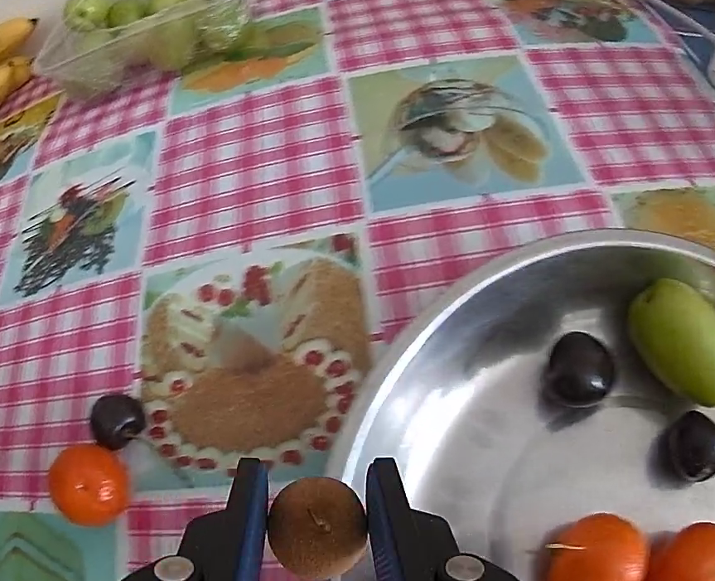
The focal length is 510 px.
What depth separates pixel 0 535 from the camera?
0.190m

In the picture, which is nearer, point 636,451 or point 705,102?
point 636,451

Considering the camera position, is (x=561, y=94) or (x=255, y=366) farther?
(x=561, y=94)

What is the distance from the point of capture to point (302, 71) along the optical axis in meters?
0.315

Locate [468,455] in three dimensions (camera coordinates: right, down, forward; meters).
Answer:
(0.043, 0.062, 0.184)

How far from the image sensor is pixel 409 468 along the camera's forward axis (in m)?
0.180

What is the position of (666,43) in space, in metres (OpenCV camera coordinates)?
(0.228, -0.185, 0.290)

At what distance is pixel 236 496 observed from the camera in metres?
0.096

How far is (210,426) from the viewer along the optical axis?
20.7 centimetres

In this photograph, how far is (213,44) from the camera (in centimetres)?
32.8

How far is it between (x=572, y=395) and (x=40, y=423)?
25.1 centimetres

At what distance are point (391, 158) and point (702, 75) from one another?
0.789 feet

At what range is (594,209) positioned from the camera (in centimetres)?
23.0

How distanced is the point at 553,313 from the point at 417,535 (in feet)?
0.450

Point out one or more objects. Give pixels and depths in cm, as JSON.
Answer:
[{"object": "steel bowl", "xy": [479, 304], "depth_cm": 18.6}, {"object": "brown kiwi", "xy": [317, 526], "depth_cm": 10.7}]

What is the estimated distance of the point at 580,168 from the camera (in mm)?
245

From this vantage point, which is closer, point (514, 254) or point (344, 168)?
point (514, 254)

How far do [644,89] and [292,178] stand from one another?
0.756 feet
